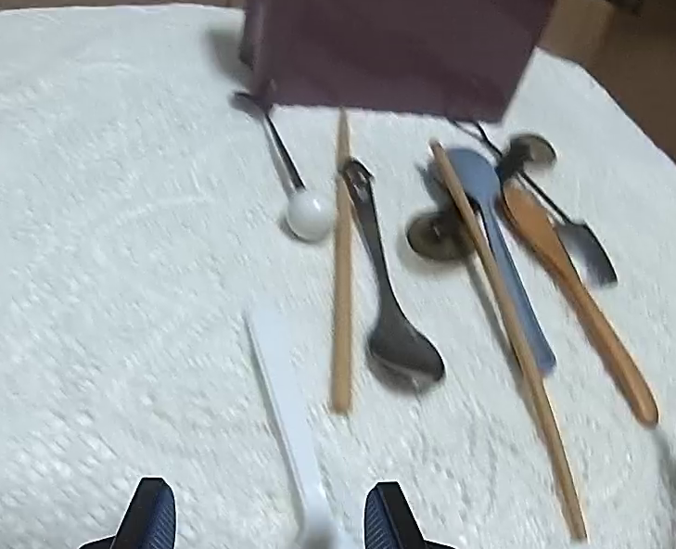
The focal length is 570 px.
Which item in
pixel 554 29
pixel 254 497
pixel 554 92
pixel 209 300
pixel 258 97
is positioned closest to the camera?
pixel 254 497

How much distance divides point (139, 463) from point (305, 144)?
0.650 feet

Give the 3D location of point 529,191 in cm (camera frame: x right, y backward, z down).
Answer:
(11.4, -32.6, -5.1)

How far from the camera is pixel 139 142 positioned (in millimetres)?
270

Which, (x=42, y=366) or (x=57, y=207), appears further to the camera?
(x=57, y=207)

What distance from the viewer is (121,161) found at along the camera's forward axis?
0.255 metres

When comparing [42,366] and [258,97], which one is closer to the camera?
[42,366]

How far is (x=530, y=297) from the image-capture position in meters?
0.253

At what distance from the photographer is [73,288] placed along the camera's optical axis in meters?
0.193

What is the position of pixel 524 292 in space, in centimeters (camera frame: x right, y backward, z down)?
(8.2, -24.2, 0.6)

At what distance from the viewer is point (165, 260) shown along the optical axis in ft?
0.704

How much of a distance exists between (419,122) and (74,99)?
0.208 m

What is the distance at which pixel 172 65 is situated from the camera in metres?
0.341

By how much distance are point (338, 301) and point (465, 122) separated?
210 mm

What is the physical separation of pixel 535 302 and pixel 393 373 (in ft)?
0.297

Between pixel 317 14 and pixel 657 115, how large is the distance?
0.562 meters

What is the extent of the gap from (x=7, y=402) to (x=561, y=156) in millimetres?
366

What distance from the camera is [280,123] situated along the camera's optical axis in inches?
12.28

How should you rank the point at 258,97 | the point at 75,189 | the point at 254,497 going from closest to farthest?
the point at 254,497 → the point at 75,189 → the point at 258,97

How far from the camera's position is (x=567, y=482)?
7.04 inches

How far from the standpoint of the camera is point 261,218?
246 millimetres

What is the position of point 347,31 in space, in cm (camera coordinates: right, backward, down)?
(0.8, -30.5, -13.8)

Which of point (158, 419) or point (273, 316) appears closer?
point (158, 419)
